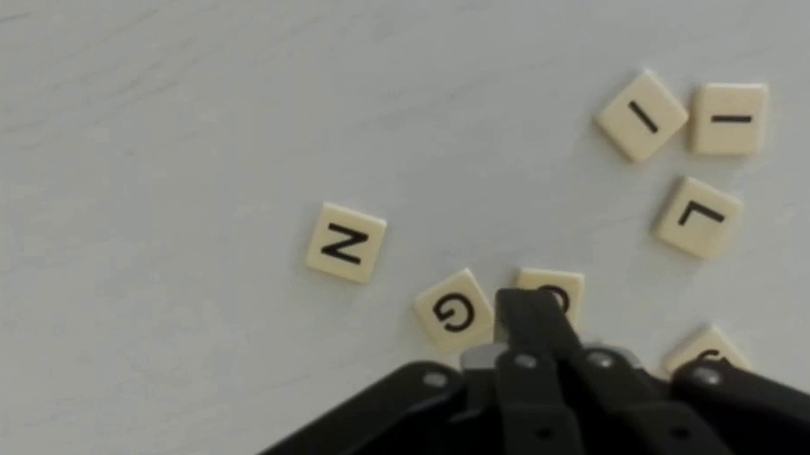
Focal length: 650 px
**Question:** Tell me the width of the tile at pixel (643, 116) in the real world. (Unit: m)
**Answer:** Probably around 0.019 m.

